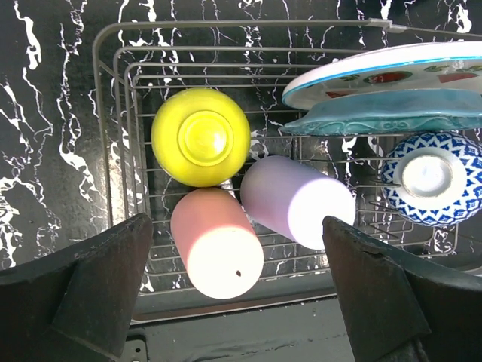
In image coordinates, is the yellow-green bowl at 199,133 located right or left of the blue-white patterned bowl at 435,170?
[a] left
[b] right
[a] left
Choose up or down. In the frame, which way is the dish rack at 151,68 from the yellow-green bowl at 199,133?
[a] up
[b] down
[a] up
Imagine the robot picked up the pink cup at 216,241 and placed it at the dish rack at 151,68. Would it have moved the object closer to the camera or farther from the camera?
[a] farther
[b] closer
[a] farther
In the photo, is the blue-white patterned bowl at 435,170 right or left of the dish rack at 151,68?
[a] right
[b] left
[a] right
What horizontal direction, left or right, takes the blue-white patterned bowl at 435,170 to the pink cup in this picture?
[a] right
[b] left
[b] left
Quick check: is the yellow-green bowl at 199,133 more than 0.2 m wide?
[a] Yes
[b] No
[b] No
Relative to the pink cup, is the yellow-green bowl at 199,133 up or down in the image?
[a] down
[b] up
[b] up
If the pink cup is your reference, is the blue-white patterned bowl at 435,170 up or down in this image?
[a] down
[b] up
[b] up
